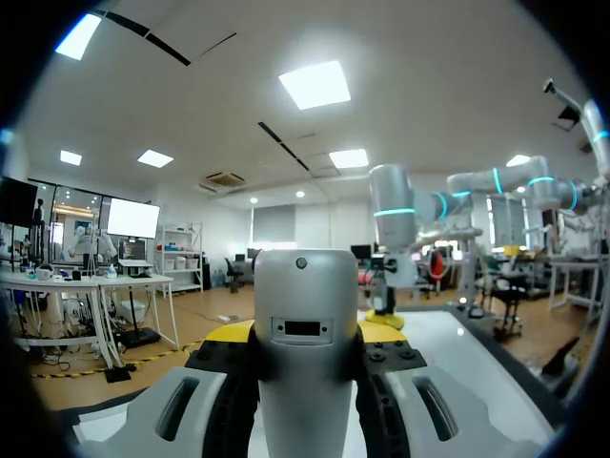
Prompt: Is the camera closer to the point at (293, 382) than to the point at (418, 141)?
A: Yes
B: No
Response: A

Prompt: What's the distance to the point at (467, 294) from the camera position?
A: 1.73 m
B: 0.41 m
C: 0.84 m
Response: A

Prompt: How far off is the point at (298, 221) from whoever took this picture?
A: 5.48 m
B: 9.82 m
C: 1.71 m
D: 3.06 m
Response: A

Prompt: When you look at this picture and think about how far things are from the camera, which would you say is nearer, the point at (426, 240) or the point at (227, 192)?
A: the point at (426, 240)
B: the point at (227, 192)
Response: A

